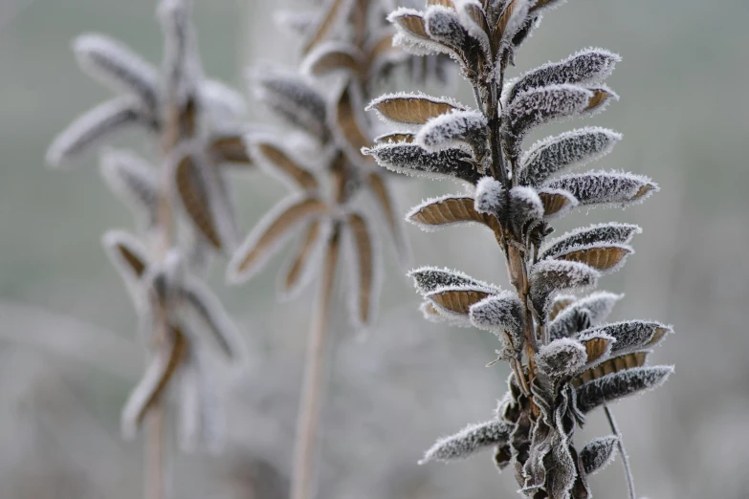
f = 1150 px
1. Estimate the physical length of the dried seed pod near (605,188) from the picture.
0.036 m
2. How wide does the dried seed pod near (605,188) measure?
0.011 m
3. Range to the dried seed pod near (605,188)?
0.366 m
